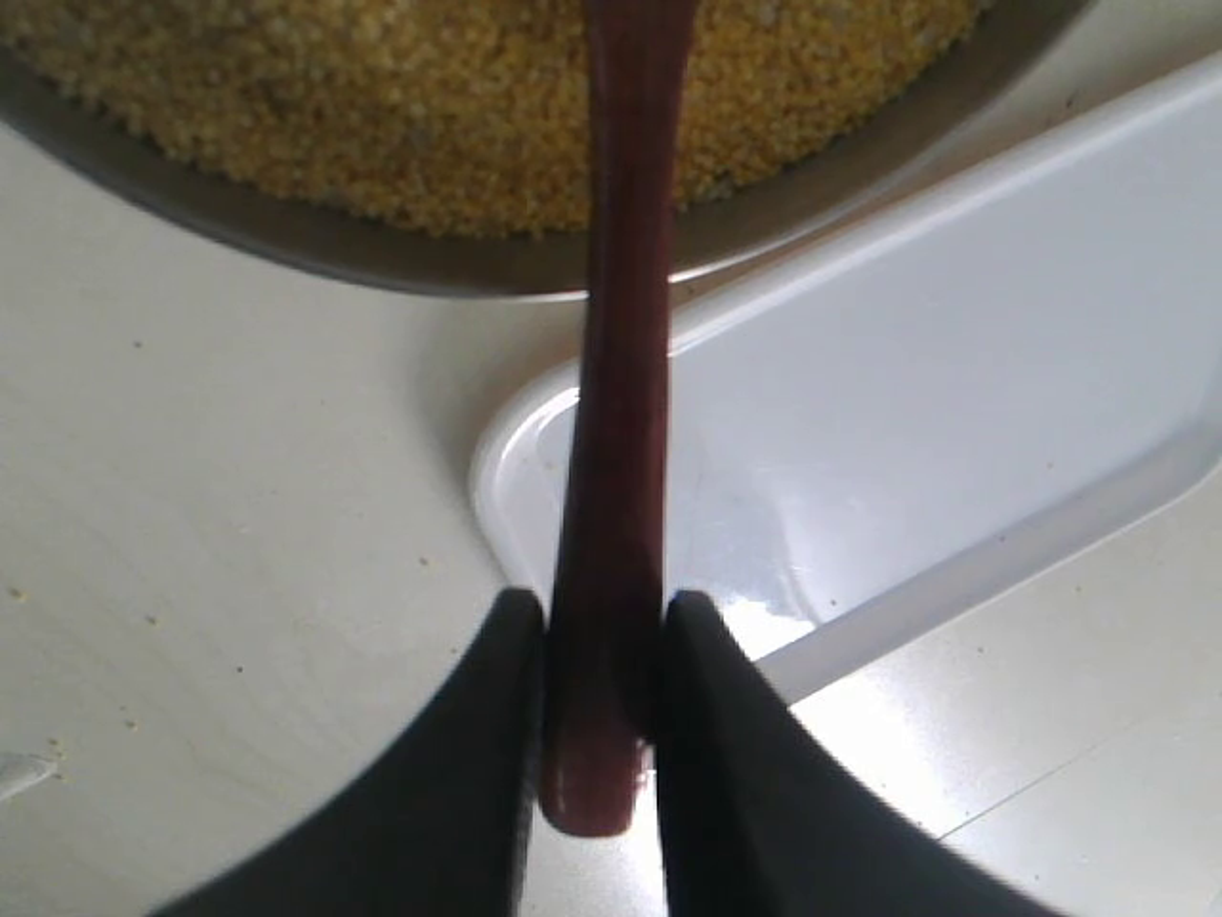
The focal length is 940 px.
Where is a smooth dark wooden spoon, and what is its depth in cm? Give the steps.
Pixel: (604, 629)
Endpoints: (576, 414), (666, 420)
Size in the image = sqrt((666 - 576)^2 + (420 - 414)^2) = 90 px
Actual size: about 1.0 cm
Depth = focal length * actual size / size in the image = 940 * 1.0 / 90 = 10.4 cm
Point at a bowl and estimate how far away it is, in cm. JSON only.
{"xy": [718, 234], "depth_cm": 12.1}
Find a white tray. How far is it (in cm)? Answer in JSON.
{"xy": [936, 402], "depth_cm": 28.1}
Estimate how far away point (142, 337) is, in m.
0.172
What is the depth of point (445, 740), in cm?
8.2
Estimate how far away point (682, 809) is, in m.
0.094
